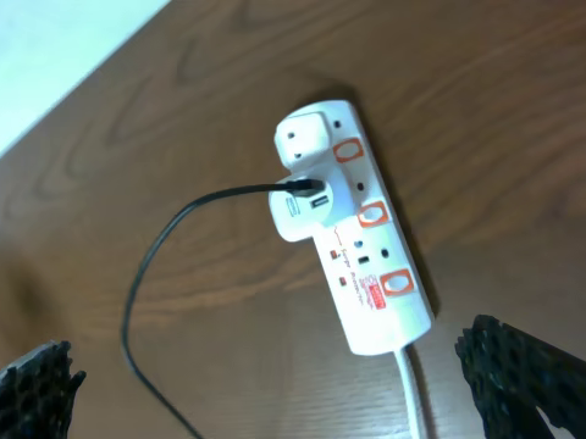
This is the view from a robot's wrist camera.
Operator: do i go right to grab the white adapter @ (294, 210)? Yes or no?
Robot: yes
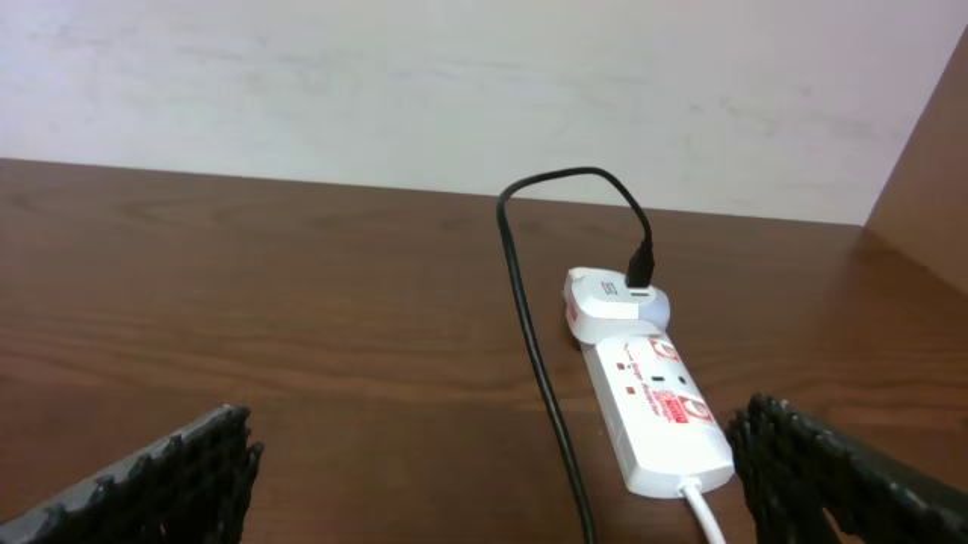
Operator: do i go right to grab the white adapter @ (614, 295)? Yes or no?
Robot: yes
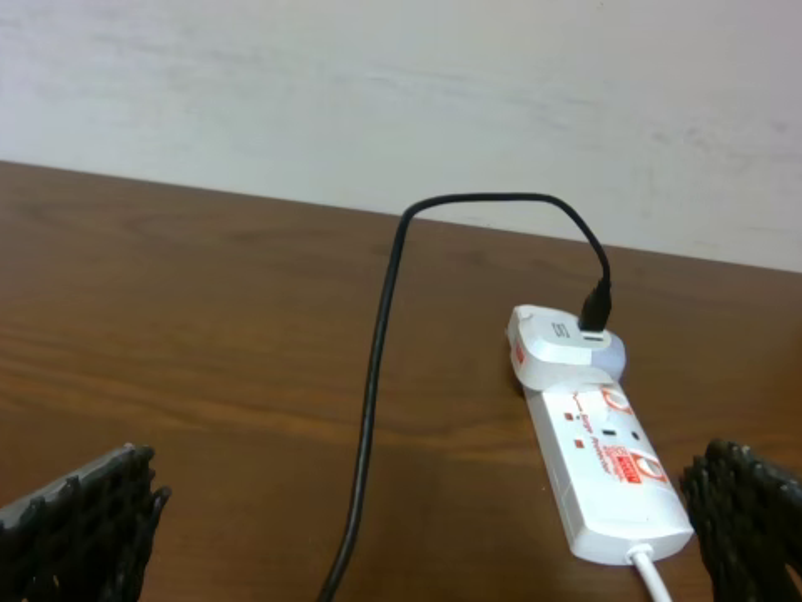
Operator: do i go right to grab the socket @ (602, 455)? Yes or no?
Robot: yes
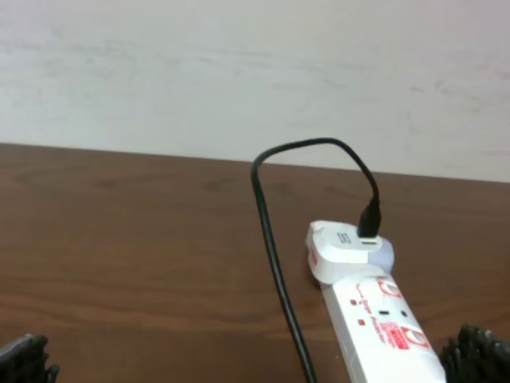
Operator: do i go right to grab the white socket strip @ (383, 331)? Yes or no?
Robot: yes
